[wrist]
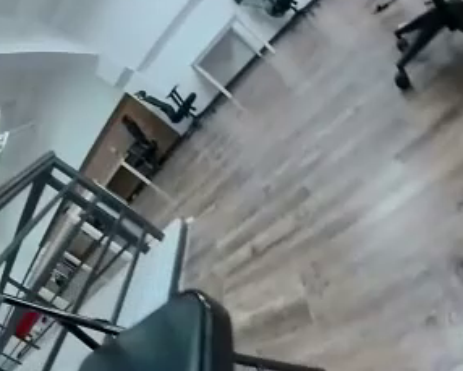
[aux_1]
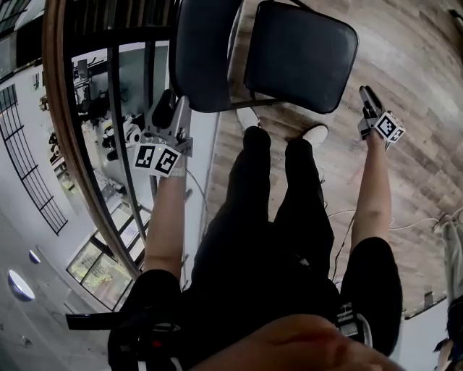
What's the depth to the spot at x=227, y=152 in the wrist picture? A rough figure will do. roughly 7 ft
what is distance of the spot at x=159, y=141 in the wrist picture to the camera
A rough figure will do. roughly 16 ft
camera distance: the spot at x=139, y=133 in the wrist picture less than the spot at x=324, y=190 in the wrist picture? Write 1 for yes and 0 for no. 0
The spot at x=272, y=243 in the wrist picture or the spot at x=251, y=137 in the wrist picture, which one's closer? the spot at x=272, y=243 in the wrist picture
